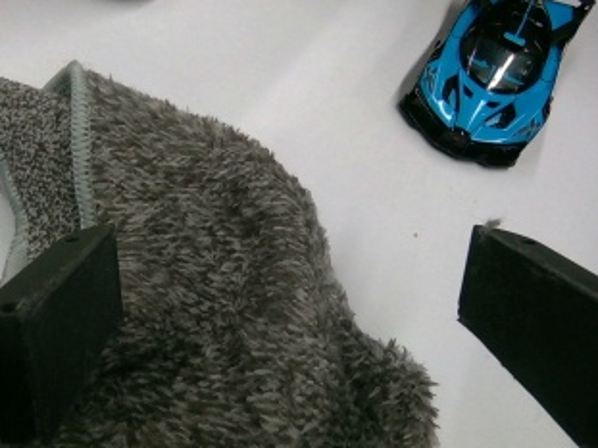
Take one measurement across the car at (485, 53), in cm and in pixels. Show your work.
True size ≈ 6.3 cm
Opposite edges: (450, 31), (551, 95)
Apparent size = √((551 − 450)² + (95 − 31)²) = 120 px
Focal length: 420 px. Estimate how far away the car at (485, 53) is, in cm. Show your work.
Depth = focal length × true size ÷ apparent size = 420 × 6.3 ÷ 120 = 22.1 cm
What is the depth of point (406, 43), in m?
0.261
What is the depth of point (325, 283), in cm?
12.9
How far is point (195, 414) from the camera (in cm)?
11.3
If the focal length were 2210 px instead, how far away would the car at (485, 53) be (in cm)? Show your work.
Depth = focal length × true size ÷ apparent size = 2210 × 6.3 ÷ 120 = 116.0 cm
